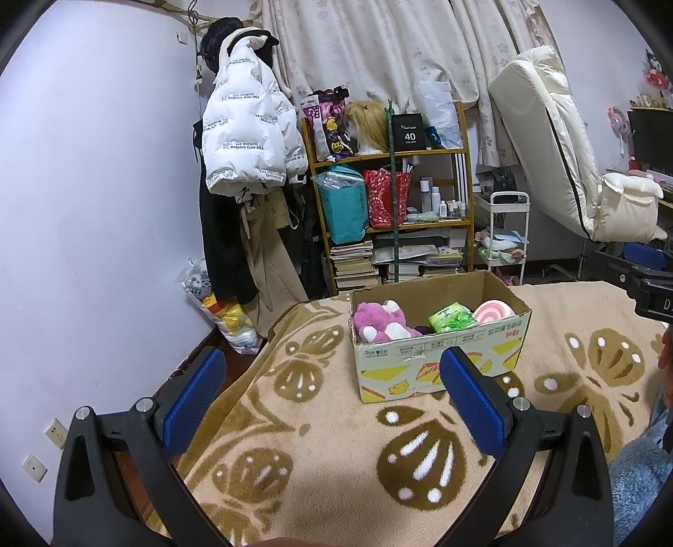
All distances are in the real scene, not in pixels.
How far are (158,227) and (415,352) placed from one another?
109.4 cm

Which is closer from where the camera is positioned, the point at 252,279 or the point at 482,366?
the point at 482,366

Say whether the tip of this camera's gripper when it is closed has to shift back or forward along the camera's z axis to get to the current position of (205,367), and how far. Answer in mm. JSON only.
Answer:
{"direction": "back", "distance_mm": 45}

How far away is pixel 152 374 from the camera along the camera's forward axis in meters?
0.835

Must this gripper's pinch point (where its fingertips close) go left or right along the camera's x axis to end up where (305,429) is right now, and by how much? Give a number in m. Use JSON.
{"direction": "left", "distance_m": 0.038}

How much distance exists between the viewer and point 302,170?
3.199 ft

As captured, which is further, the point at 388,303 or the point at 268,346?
the point at 268,346

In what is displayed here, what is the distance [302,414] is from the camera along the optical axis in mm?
344

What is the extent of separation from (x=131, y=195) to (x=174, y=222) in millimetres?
256

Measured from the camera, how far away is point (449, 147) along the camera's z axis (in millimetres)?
938

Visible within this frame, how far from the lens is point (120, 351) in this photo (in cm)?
70.2

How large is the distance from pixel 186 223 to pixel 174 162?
308 millimetres

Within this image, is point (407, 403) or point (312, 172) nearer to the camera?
point (407, 403)

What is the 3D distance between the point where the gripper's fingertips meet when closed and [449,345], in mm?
211

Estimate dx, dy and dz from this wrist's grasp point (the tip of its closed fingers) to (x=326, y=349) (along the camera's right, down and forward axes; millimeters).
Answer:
(-13, 107, 341)

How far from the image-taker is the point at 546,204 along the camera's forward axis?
82.8cm

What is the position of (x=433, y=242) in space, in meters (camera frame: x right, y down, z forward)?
(0.484, -0.150, 1.178)

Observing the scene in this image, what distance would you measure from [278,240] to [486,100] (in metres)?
1.227

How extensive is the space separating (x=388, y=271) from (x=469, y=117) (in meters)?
0.946

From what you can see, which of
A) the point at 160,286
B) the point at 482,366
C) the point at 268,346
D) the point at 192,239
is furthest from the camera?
the point at 192,239

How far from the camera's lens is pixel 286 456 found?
278mm

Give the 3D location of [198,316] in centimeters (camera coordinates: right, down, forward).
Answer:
(-65.1, 20.5, 112.5)

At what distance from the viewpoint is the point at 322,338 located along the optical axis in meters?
0.502

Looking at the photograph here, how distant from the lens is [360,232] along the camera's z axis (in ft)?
3.661

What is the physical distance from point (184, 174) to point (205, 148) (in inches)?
19.13

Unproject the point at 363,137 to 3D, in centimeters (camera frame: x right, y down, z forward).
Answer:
(13.4, -60.5, 103.3)

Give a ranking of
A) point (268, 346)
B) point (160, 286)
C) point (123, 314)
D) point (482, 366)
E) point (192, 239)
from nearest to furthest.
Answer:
point (482, 366)
point (268, 346)
point (123, 314)
point (160, 286)
point (192, 239)
